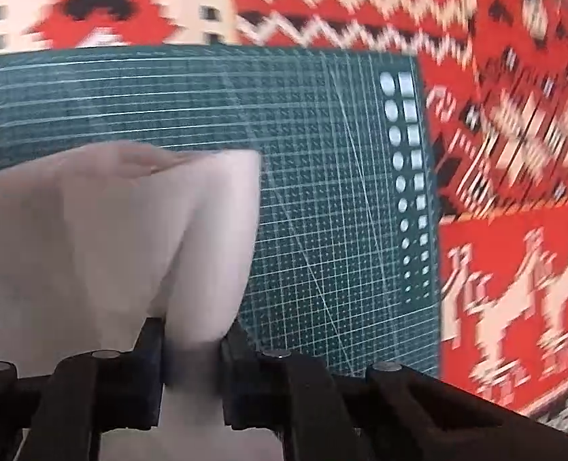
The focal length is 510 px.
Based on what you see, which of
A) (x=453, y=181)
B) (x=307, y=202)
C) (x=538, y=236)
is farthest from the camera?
(x=538, y=236)

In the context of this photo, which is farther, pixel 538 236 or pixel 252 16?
pixel 538 236

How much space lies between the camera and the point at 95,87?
0.244m

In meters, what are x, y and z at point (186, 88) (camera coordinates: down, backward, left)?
(-0.079, -0.269, 0.053)

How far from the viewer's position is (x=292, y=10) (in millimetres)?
304

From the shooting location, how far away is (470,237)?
15.18 inches

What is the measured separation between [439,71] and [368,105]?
0.083m

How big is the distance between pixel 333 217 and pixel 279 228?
0.130ft

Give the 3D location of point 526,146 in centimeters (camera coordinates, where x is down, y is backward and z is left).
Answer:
(-7.4, -42.4, -22.7)

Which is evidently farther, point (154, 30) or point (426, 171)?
point (426, 171)

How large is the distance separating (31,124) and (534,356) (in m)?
0.473

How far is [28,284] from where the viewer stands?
0.212 metres

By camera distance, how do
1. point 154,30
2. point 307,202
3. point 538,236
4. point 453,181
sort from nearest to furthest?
1. point 154,30
2. point 307,202
3. point 453,181
4. point 538,236

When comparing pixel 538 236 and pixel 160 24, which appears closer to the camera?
pixel 160 24

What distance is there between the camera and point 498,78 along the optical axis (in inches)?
15.89

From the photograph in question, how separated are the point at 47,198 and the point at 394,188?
22.6 cm

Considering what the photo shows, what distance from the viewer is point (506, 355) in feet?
1.384

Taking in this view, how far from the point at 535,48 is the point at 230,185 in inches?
17.49

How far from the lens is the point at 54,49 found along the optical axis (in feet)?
0.759

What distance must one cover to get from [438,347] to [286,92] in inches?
8.77

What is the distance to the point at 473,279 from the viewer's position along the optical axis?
390 millimetres

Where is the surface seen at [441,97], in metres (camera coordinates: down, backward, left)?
(-0.100, -0.367, -0.124)

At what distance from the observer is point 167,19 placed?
0.264m
